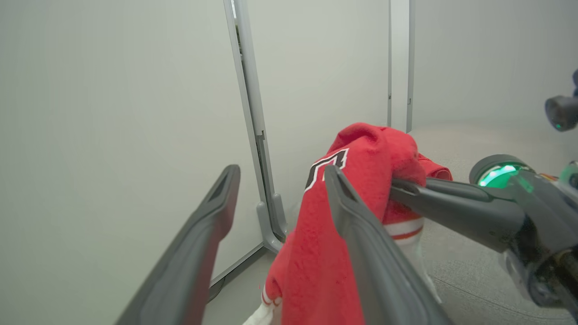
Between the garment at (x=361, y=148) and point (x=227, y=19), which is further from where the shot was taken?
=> I think point (x=227, y=19).
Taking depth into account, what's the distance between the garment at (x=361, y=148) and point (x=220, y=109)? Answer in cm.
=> I get 57.9 centimetres.
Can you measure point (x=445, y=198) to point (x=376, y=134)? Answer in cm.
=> It's about 5.9 centimetres.
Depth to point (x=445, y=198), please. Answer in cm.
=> About 13.5 centimetres from the camera.
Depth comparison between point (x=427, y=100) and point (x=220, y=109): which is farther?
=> I think point (x=427, y=100).
